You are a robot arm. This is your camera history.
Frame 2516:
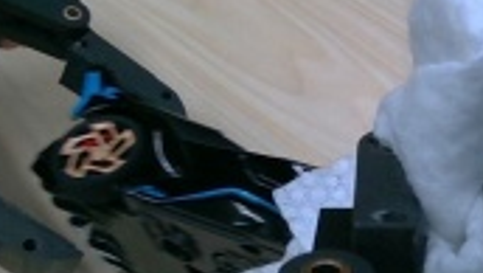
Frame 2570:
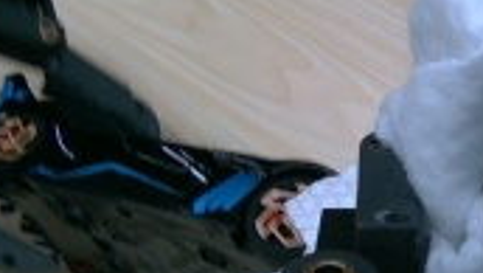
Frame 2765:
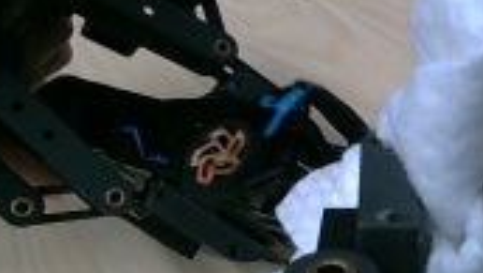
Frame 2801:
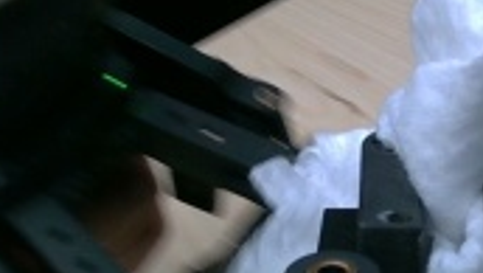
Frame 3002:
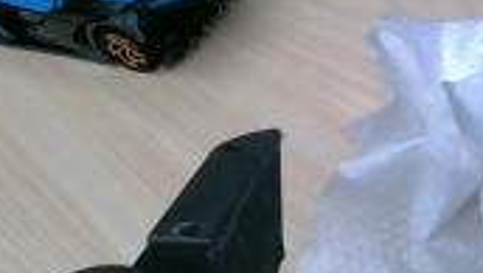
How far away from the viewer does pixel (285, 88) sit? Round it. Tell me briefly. The camera sees pixel (285, 88) at a depth of 0.22 m.
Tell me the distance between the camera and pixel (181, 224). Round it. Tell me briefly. The distance between the lens and pixel (181, 224) is 0.07 m.
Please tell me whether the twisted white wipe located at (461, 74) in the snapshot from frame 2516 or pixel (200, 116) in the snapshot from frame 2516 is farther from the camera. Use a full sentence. Comparing the twisted white wipe located at (461, 74) in the snapshot from frame 2516 with pixel (200, 116) in the snapshot from frame 2516, the object at greater depth is pixel (200, 116) in the snapshot from frame 2516.
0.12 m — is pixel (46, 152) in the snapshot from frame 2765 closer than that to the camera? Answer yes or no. no
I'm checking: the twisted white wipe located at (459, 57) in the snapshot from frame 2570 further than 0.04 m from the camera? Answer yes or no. yes
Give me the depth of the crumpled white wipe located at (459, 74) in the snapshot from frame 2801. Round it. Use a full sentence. The distance from the camera to the crumpled white wipe located at (459, 74) in the snapshot from frame 2801 is 0.08 m.
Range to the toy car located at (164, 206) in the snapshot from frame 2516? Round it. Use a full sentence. From the lens, the toy car located at (164, 206) in the snapshot from frame 2516 is about 0.15 m away.
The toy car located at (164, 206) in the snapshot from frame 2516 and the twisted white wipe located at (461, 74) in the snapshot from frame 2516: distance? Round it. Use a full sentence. The actual distance between the toy car located at (164, 206) in the snapshot from frame 2516 and the twisted white wipe located at (461, 74) in the snapshot from frame 2516 is close to 0.09 m.
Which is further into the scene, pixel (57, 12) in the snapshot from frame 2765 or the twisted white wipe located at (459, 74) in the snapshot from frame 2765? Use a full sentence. Of pixel (57, 12) in the snapshot from frame 2765 and the twisted white wipe located at (459, 74) in the snapshot from frame 2765, the camera is farther from pixel (57, 12) in the snapshot from frame 2765.
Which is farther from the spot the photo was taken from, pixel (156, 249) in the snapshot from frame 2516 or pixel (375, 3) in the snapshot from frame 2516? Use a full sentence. Checking pixel (156, 249) in the snapshot from frame 2516 against pixel (375, 3) in the snapshot from frame 2516, the farther from the camera turns out to be pixel (375, 3) in the snapshot from frame 2516.
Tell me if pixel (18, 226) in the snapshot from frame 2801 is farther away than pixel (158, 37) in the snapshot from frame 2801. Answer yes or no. no
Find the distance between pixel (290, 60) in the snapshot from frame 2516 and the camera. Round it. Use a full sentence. The estimated depth of pixel (290, 60) in the snapshot from frame 2516 from the camera is 0.26 m.
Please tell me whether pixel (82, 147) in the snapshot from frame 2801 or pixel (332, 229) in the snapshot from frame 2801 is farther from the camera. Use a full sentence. Of the pair pixel (82, 147) in the snapshot from frame 2801 and pixel (332, 229) in the snapshot from frame 2801, the one farther out is pixel (82, 147) in the snapshot from frame 2801.
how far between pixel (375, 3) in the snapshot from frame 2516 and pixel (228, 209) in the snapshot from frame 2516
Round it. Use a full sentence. The straight-line distance between pixel (375, 3) in the snapshot from frame 2516 and pixel (228, 209) in the snapshot from frame 2516 is 0.17 m.
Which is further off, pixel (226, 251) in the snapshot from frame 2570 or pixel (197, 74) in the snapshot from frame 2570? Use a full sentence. Between pixel (226, 251) in the snapshot from frame 2570 and pixel (197, 74) in the snapshot from frame 2570, the more distant from the lens is pixel (197, 74) in the snapshot from frame 2570.
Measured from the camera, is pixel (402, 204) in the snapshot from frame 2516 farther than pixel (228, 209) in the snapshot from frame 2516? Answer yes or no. no
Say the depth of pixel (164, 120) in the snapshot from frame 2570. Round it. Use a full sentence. The range from the camera to pixel (164, 120) in the snapshot from frame 2570 is 0.28 m.
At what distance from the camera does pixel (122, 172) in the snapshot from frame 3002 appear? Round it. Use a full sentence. Measured from the camera, pixel (122, 172) in the snapshot from frame 3002 is 0.22 m away.
